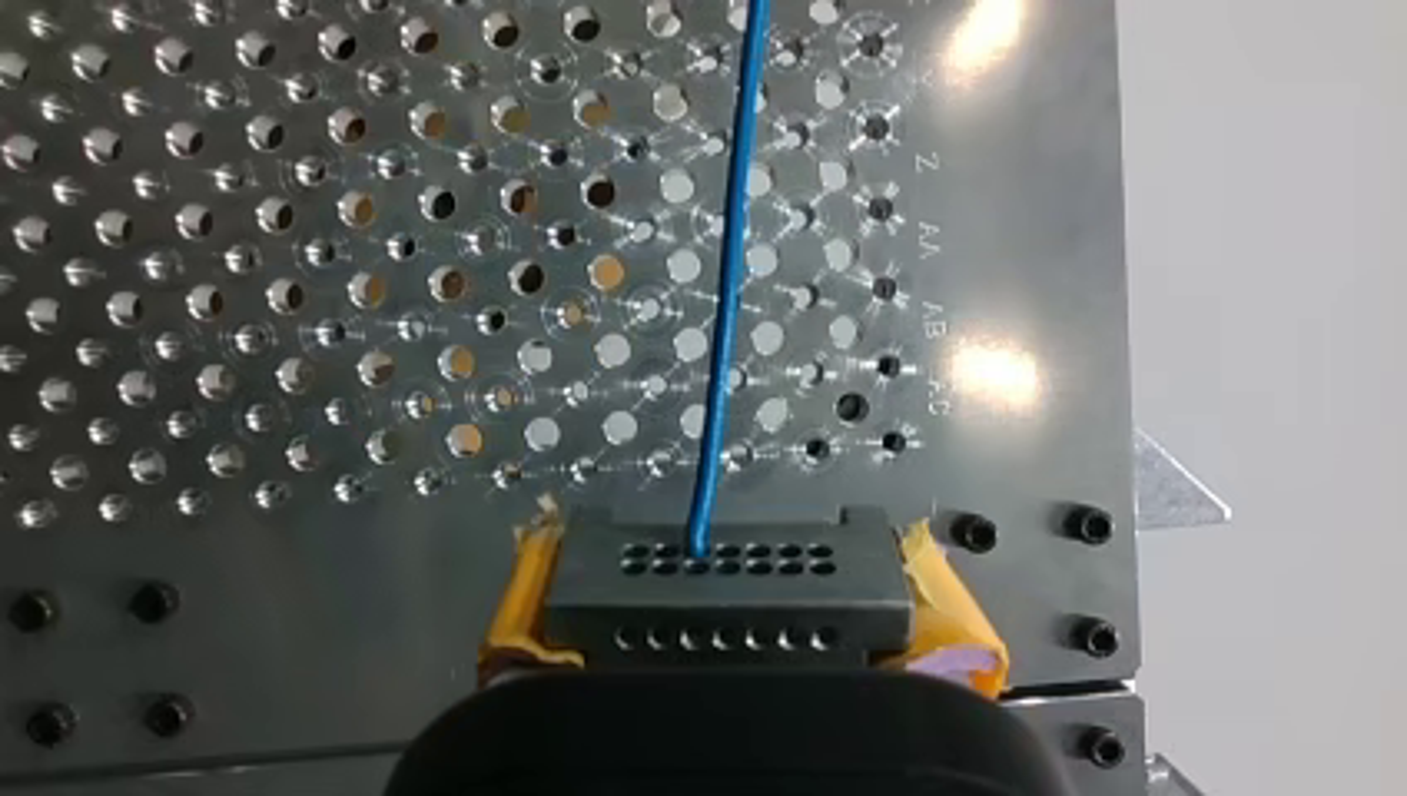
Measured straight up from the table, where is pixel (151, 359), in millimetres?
Its height is 0 millimeters.
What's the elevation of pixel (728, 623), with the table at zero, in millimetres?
It's 150 millimeters up.
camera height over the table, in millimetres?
It's 255 millimeters up.
